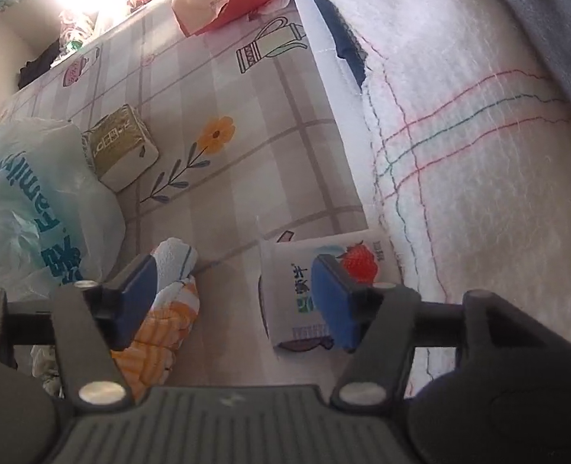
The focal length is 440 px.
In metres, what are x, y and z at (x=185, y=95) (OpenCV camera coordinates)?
(-0.093, -0.127, 0.392)

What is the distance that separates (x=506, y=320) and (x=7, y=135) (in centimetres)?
39.0

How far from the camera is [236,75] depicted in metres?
0.37

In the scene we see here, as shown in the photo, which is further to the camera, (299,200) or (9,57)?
(9,57)

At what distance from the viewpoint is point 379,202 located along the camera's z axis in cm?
20.7

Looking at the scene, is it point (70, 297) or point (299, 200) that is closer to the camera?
point (70, 297)

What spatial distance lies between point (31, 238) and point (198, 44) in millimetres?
268

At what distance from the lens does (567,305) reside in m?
0.14

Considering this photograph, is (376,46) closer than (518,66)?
No

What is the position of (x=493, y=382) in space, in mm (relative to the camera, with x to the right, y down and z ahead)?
(33, 25, 62)

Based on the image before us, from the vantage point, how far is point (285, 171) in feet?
0.98

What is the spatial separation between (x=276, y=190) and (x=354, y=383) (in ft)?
0.77

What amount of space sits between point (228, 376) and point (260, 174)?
0.14m

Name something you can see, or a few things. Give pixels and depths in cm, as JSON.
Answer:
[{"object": "small green box", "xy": [118, 145], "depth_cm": 36.3}]

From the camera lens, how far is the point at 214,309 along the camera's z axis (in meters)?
0.27

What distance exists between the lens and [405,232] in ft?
0.61

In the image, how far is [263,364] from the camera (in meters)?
0.24

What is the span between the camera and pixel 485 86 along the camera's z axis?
169 mm
